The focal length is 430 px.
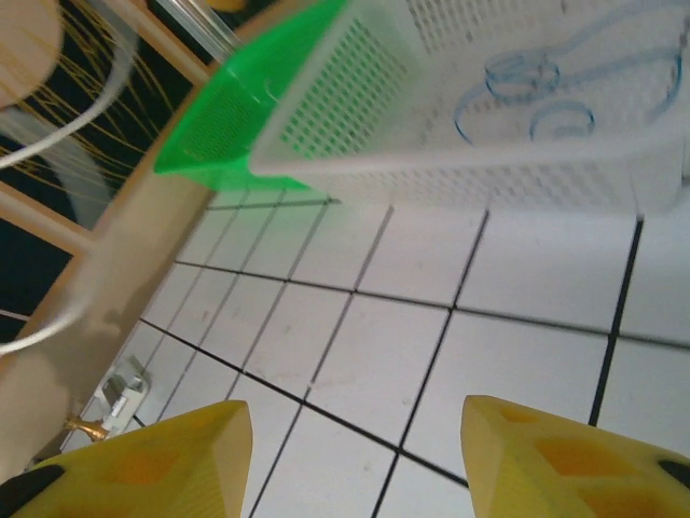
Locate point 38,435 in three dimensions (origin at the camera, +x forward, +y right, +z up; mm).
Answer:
(626, -455, -255)

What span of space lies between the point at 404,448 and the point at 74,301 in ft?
1.95

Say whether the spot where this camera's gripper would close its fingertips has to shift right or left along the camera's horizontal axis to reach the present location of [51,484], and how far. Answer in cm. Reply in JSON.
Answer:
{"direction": "left", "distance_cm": 4.4}

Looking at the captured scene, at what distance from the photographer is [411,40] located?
1.516ft

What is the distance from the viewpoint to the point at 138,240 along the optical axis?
702 millimetres

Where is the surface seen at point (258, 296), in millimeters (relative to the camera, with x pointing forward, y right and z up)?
(463, -94, -35)

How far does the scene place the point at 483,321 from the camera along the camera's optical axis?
277 mm

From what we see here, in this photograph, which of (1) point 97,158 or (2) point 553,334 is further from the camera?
(1) point 97,158

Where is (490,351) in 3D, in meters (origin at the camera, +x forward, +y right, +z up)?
(0.263, 0.090, -0.054)

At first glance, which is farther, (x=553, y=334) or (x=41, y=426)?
(x=41, y=426)

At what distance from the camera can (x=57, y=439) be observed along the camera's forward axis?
2.106 ft

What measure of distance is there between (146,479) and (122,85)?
2.471 feet

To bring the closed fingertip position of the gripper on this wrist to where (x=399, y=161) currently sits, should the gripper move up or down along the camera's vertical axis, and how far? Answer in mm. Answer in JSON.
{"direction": "up", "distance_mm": 92}

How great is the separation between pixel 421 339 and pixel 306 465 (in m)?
0.12

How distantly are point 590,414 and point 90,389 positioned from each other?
706 mm

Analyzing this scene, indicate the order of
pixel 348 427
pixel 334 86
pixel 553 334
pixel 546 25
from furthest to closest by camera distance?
pixel 334 86 > pixel 546 25 > pixel 348 427 > pixel 553 334

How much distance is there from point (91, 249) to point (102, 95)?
0.24 metres

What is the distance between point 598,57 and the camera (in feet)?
1.06

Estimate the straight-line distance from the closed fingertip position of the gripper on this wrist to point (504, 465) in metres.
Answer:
0.03

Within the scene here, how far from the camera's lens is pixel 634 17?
1.047 ft

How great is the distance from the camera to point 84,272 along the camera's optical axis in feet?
2.14

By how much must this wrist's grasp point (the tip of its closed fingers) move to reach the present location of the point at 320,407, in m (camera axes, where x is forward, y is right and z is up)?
(0.233, -0.020, -0.076)

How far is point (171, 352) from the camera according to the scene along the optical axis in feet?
1.71

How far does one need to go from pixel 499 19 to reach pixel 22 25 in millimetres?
628

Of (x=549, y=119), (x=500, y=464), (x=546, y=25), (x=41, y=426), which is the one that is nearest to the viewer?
(x=500, y=464)

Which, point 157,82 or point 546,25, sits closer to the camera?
point 546,25

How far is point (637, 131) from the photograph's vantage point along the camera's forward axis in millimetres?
158
